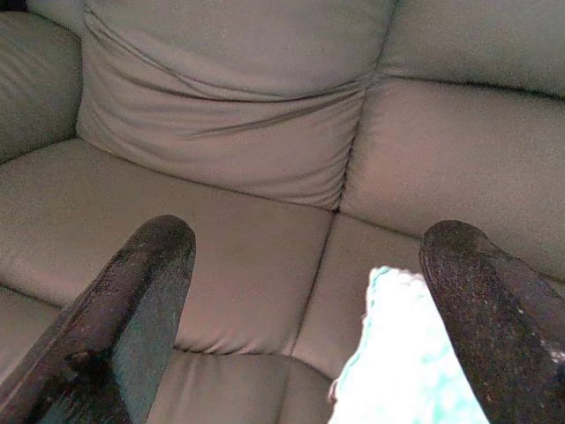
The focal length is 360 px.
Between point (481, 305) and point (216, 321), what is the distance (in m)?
0.40

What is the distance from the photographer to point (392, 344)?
338mm

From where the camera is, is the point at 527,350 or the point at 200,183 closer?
the point at 527,350

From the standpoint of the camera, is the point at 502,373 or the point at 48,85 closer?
the point at 502,373

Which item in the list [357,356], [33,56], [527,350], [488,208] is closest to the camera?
[527,350]

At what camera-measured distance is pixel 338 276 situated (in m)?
0.52

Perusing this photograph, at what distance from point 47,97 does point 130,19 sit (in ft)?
0.70

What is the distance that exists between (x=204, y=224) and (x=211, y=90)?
0.21 m

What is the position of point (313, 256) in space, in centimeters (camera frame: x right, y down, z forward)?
(4.2, 6.7, 53.9)

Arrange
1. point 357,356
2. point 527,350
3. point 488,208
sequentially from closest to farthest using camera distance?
point 527,350 < point 357,356 < point 488,208

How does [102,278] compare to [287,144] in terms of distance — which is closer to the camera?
[102,278]

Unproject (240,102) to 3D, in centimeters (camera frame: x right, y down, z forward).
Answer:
(-7.1, -17.5, 57.3)

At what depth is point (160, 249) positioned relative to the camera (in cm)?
7.8

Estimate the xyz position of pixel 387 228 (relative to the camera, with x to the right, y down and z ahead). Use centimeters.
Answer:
(17.2, 2.8, 60.4)

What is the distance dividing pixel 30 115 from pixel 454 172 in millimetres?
701

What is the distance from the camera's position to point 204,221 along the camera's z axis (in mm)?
553

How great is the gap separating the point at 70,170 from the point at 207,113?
0.821 ft

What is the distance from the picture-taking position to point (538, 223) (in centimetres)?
52.8

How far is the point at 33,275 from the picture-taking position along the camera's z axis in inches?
17.99

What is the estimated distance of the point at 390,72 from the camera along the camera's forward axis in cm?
57.4

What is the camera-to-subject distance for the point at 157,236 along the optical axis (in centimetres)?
8.5

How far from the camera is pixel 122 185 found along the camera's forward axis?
1.933 feet

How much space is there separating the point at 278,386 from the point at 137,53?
52.8 cm
